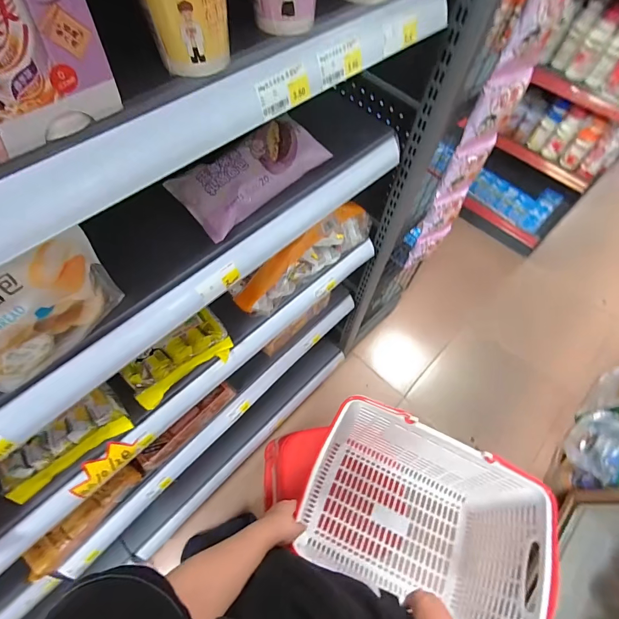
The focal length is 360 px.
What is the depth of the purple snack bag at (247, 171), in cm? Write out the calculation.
Edge pixels: (190, 214), (304, 127)
Real span ≈ 18.8 cm
Apparent span = √((304 - 190)² + (214 - 127)²) = 143 px
Distance from the camera = focal length · real span / apparent span = 360 · 18.8 / 143 = 47.3 cm
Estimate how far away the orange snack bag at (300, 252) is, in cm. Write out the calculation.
Edge pixels: (240, 309), (367, 213)
Real span ≈ 30.7 cm
Apparent span = √((367 - 240)² + (309 - 213)²) = 159 px
Distance from the camera = focal length · real span / apparent span = 360 · 30.7 / 159 = 69.5 cm
